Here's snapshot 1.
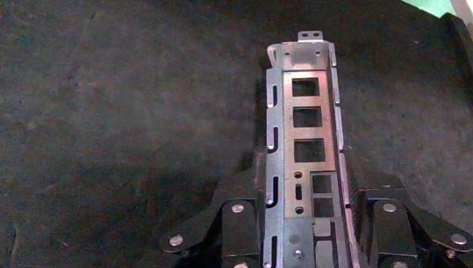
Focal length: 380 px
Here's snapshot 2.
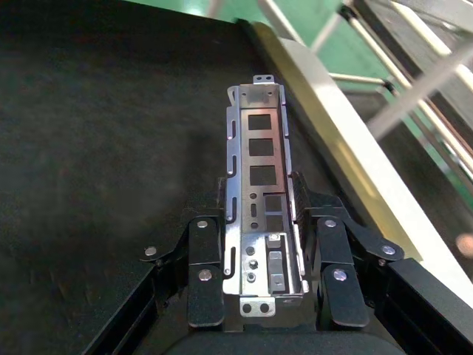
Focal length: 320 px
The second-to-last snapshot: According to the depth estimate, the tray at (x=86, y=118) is 158 mm from the camera.
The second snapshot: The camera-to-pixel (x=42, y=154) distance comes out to 223 mm.
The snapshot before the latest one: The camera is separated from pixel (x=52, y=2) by 176 mm.
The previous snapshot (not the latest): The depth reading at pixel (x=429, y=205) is 222 mm.
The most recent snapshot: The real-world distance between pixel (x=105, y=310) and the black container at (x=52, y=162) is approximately 174 mm.
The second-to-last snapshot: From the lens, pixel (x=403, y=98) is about 257 mm away.
